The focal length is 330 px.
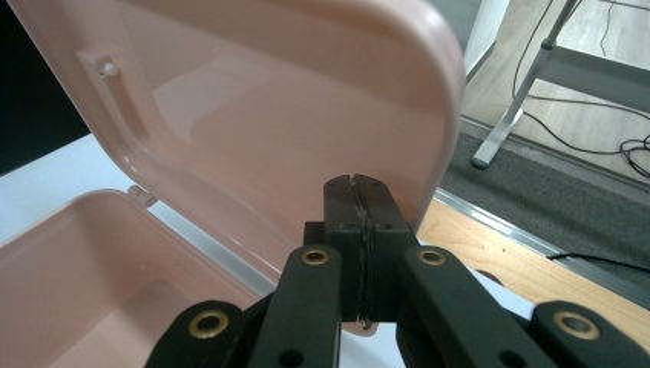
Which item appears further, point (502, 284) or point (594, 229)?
point (594, 229)

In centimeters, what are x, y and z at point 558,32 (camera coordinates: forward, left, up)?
(123.5, -87.5, 56.3)

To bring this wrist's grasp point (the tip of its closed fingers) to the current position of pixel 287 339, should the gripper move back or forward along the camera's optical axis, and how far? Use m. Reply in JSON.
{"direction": "back", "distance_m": 0.063}

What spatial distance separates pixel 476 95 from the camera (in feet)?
5.63

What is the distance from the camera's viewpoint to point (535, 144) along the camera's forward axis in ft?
4.82

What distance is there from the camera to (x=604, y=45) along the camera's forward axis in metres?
1.89

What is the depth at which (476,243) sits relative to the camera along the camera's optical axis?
390 mm

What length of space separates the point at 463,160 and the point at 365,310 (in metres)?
1.44

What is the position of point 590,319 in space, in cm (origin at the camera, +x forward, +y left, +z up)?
(5.5, -4.4, -2.3)

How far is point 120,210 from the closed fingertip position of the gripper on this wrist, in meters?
0.21

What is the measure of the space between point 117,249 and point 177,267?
0.05m

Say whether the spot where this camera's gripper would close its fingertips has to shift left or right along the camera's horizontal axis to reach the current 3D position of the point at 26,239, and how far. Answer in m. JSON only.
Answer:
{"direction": "left", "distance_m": 0.199}

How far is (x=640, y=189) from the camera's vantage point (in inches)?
51.36

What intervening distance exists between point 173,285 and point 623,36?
2.70 metres

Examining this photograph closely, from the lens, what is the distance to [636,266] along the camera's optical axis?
1.08 m

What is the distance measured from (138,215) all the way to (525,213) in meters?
1.30

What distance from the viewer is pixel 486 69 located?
189.5 cm

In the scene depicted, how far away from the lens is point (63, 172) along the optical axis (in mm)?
421

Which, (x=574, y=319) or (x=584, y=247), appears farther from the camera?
(x=584, y=247)

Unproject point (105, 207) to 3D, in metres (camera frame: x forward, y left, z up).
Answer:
(0.243, 0.161, -0.018)

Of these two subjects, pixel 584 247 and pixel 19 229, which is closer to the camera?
pixel 19 229

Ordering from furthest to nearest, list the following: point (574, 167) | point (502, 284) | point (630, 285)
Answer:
1. point (574, 167)
2. point (630, 285)
3. point (502, 284)

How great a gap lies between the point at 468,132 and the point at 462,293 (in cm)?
160.4

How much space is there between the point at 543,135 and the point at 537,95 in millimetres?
341

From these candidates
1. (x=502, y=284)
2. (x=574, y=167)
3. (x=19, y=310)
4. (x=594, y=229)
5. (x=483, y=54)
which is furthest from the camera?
(x=483, y=54)

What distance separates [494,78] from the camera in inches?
72.17

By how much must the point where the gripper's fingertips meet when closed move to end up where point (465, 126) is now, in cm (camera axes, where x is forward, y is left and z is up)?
(143.4, -64.6, 27.2)
